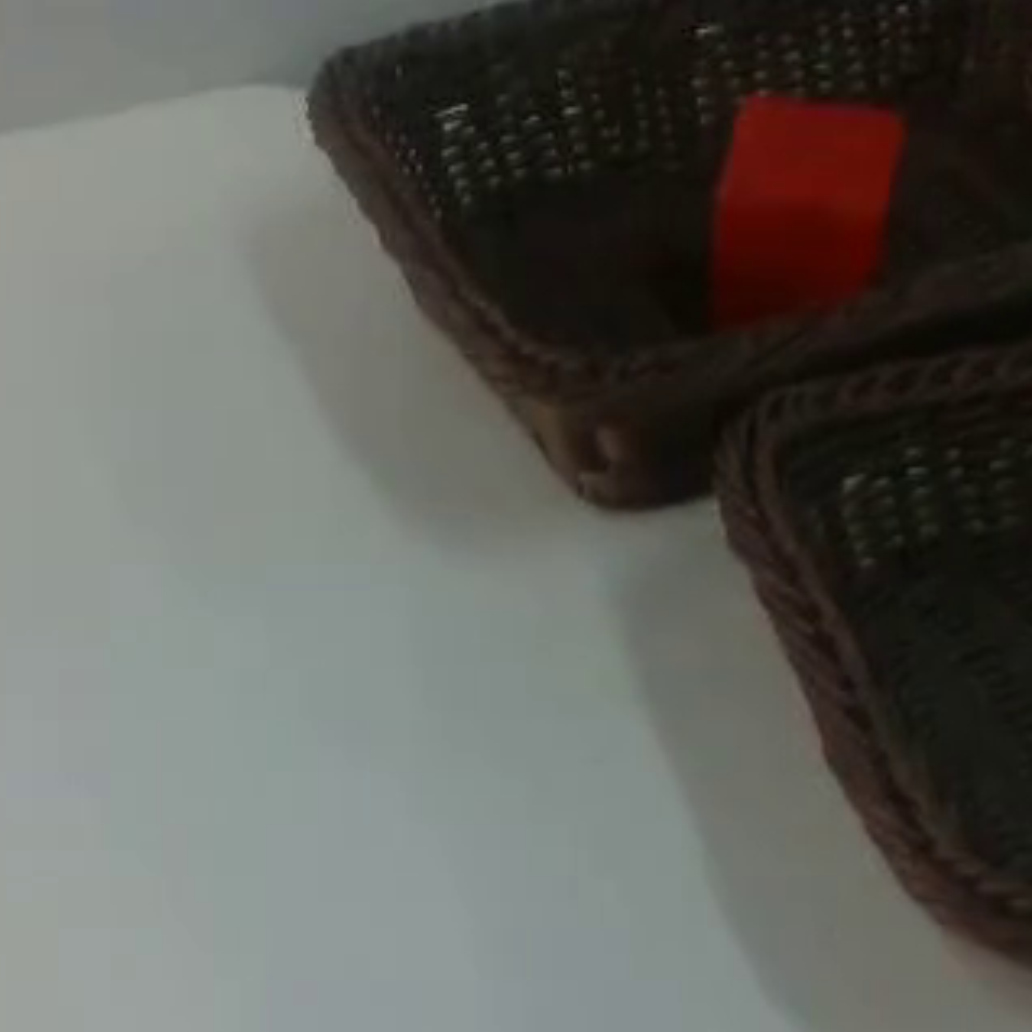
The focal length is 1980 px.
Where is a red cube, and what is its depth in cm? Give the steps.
Location: (803, 202)
Endpoints: (715, 209), (883, 223)
Span in pixels = √((883 − 715)² + (223 − 209)²) = 169 px
Physical span ≈ 4.8 cm
Distance from the camera = focal length × physical span ÷ span in pixels = 1980 × 4.8 ÷ 169 = 56.2 cm
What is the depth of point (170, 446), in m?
0.605
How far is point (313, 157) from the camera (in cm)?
70.7
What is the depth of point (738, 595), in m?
0.561
